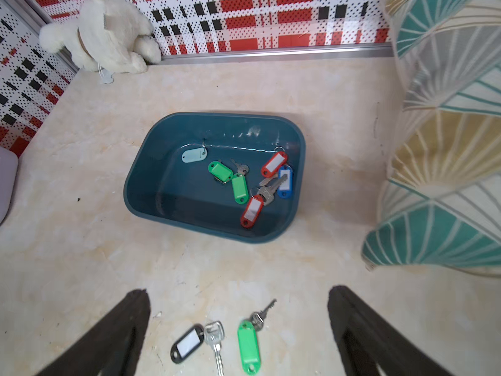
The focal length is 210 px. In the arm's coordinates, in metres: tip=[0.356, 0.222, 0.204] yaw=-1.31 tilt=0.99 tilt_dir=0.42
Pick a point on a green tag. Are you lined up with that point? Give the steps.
Green tag: at (246, 332)
Going straight down, the gripper lands at: (275, 309)
Error right in the image ≈ -0.036 m
Error up in the image ≈ -0.022 m
Image right, in the arm's axes = (cos(yaw), sin(yaw)) = (cos(-1.31), sin(-1.31)) = (0.258, -0.966)
Image up, in the arm's axes = (-sin(yaw), cos(yaw)) = (0.966, 0.258)
Move = error right · image right + error up · image up = -0.036 · (0.258, -0.966) + (-0.022) · (0.966, 0.258) = (-0.031, 0.029) m
Goal = tip + move = (0.356, 0.222) + (-0.031, 0.029) = (0.325, 0.251) m
Length of the move = √((-0.031)² + 0.029²) = 0.042 m
Lined up (within 0.02 m)? 0.042 ≥ 0.02, so no
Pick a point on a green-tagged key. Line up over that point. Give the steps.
Green-tagged key: at (240, 185)
Going straight down, the gripper lands at: (275, 309)
Error right in the image ≈ -0.039 m
Error up in the image ≈ 0.156 m
Image right, in the arm's axes = (cos(yaw), sin(yaw)) = (cos(-1.31), sin(-1.31)) = (0.258, -0.966)
Image up, in the arm's axes = (-sin(yaw), cos(yaw)) = (0.966, 0.258)
Move = error right · image right + error up · image up = -0.039 · (0.258, -0.966) + 0.156 · (0.966, 0.258) = (0.141, 0.078) m
Goal = tip + move = (0.356, 0.222) + (0.141, 0.078) = (0.497, 0.300) m
Length of the move = √(0.141² + 0.078²) = 0.161 m
Already lined up (within 0.02 m)? 0.161 ≥ 0.02, so no
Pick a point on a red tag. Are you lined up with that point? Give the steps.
Red tag: at (277, 161)
Going straight down, the gripper lands at: (275, 309)
Error right in the image ≈ 0.021 m
Error up in the image ≈ 0.188 m
Image right, in the arm's axes = (cos(yaw), sin(yaw)) = (cos(-1.31), sin(-1.31)) = (0.258, -0.966)
Image up, in the arm's axes = (-sin(yaw), cos(yaw)) = (0.966, 0.258)
Move = error right · image right + error up · image up = 0.021 · (0.258, -0.966) + 0.188 · (0.966, 0.258) = (0.187, 0.028) m
Goal = tip + move = (0.356, 0.222) + (0.187, 0.028) = (0.543, 0.250) m
Length of the move = √(0.187² + 0.028²) = 0.189 m
Lined up (within 0.02 m)? 0.189 ≥ 0.02, so no
